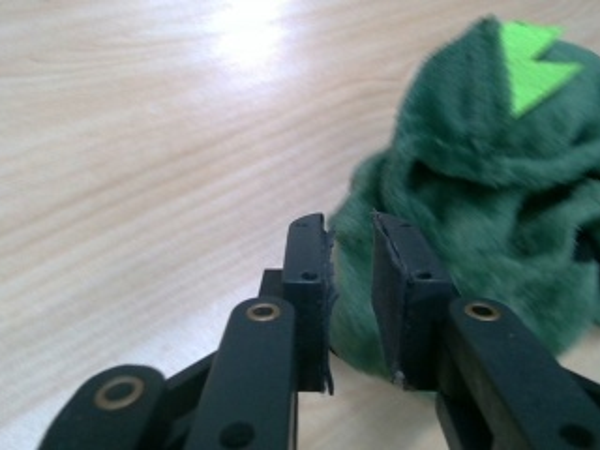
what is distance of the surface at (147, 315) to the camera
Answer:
169 millimetres
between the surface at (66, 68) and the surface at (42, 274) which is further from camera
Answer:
The surface at (66, 68)
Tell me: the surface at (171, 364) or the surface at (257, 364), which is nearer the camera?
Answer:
The surface at (257, 364)
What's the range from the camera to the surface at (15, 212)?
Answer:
183 millimetres
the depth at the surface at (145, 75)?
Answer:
238 millimetres
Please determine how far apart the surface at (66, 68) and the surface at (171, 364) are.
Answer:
180 millimetres
